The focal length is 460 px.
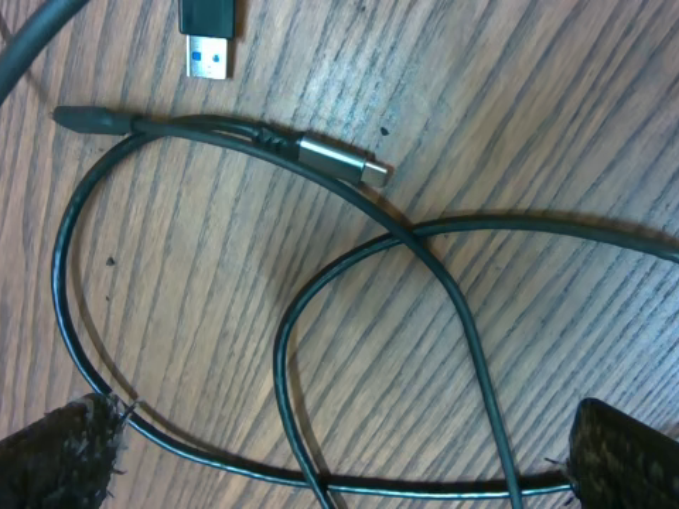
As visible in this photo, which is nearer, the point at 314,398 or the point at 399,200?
the point at 399,200

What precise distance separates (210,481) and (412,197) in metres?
0.152

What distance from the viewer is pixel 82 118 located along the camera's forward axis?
157 millimetres

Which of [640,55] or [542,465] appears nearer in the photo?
[640,55]

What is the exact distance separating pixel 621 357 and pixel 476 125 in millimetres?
87

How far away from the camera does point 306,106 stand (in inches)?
5.70

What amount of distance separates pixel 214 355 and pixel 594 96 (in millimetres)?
156

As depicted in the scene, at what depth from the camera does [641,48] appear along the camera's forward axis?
0.389 feet

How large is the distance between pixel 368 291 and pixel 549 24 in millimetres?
96

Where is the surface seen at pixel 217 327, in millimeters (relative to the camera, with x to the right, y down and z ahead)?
(-47, 28, 177)

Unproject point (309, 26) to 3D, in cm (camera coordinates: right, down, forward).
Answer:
(-0.9, -6.9, 13.7)

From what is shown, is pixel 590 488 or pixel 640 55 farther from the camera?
pixel 640 55

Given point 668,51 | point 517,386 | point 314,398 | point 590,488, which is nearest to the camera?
point 590,488

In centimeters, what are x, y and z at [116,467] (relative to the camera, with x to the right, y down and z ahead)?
(-10.2, 9.8, 21.2)

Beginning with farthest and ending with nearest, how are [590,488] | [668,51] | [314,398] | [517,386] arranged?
[314,398] > [517,386] > [668,51] > [590,488]

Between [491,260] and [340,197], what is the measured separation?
0.053m

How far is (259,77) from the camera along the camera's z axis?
5.72 inches

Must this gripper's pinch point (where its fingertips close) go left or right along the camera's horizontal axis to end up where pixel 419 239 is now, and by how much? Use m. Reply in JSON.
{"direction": "right", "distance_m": 0.023}

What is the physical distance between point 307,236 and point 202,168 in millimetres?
43

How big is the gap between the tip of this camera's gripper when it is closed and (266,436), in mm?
104

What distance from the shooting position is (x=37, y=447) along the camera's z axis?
7.1cm

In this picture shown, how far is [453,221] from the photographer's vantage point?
142mm

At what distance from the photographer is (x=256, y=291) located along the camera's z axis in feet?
0.552

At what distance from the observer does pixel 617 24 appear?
0.118 meters

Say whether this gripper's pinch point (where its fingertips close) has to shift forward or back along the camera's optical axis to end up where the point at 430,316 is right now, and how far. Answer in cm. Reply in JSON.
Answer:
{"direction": "forward", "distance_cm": 5.9}

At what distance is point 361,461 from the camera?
0.586 feet

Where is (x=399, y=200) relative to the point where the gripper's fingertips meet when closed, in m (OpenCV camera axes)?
(0.017, -0.052, 0.051)
